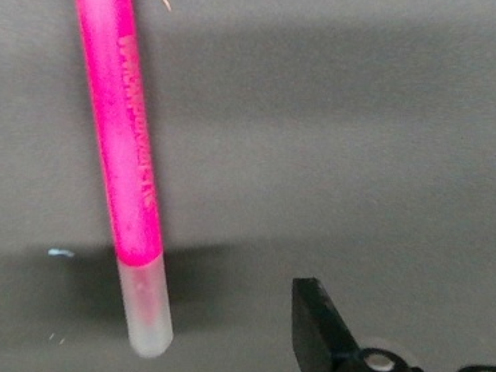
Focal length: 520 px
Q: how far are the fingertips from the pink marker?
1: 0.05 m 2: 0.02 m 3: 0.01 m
1
